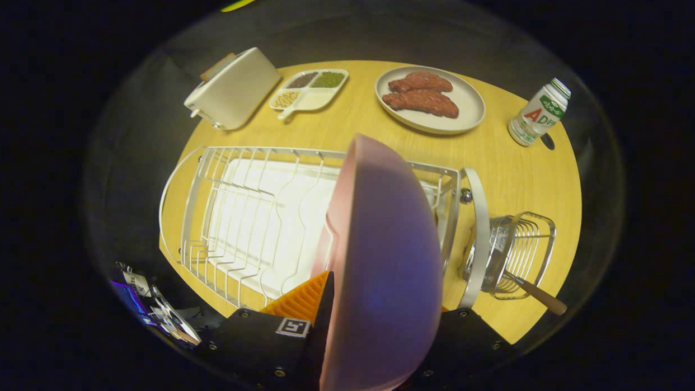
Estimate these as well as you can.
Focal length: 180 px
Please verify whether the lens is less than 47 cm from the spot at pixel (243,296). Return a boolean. True
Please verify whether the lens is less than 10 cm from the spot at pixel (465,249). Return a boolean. False
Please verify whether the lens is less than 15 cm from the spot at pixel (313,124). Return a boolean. False
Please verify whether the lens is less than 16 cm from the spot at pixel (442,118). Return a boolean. False
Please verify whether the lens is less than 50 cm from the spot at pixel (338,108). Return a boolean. True
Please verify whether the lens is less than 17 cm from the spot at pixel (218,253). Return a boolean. False
